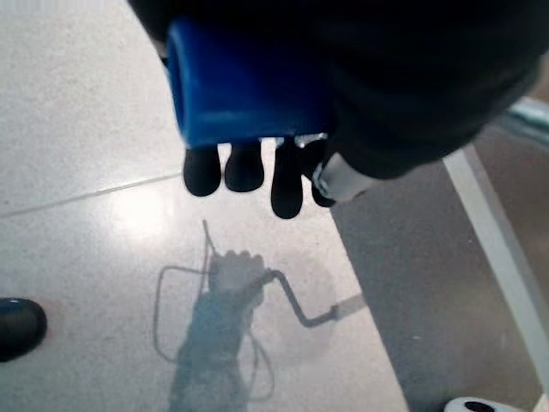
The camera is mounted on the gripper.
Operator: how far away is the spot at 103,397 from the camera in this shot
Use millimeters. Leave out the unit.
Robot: 302
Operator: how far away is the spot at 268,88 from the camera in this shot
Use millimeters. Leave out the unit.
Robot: 75
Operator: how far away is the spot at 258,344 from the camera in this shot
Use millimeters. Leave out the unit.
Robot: 365
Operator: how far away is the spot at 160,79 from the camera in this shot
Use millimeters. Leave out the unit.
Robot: 416
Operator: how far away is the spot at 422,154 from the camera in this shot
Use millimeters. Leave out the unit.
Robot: 72
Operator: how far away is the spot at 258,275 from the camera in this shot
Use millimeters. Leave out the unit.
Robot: 389
